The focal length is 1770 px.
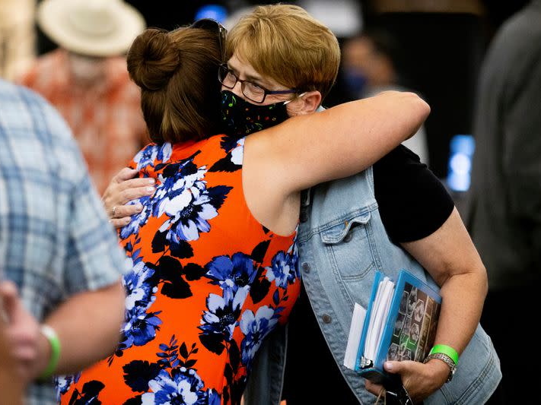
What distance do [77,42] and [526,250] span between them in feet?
21.1

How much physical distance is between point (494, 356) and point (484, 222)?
9.69 feet

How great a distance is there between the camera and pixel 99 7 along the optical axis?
14.8 meters

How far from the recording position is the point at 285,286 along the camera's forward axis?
4652 mm

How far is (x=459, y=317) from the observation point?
4.73 m

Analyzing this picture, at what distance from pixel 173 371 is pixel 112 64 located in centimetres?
923

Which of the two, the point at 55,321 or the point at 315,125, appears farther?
the point at 315,125

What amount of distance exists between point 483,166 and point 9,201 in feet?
18.3

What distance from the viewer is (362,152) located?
14.7ft

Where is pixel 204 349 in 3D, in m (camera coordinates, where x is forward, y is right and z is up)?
(4.29, -0.16, -0.36)

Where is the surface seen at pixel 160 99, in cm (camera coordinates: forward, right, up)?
(480, -30, 28)

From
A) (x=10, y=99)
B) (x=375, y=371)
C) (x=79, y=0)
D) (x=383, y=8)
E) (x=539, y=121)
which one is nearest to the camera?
(x=10, y=99)

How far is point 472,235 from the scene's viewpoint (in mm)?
8056

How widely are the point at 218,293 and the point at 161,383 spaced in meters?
0.29

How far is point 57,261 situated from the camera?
276 cm

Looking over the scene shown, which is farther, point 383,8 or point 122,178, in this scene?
point 383,8

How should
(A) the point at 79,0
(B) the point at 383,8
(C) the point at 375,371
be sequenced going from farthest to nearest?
(B) the point at 383,8
(A) the point at 79,0
(C) the point at 375,371

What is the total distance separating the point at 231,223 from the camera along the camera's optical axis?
4348 mm

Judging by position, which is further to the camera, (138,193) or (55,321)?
(138,193)

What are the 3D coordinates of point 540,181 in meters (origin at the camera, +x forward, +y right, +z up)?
(7.39, 1.13, 0.09)

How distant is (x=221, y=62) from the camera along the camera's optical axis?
4860 mm

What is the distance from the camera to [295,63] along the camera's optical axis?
464 centimetres

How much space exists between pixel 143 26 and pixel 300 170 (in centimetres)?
1185
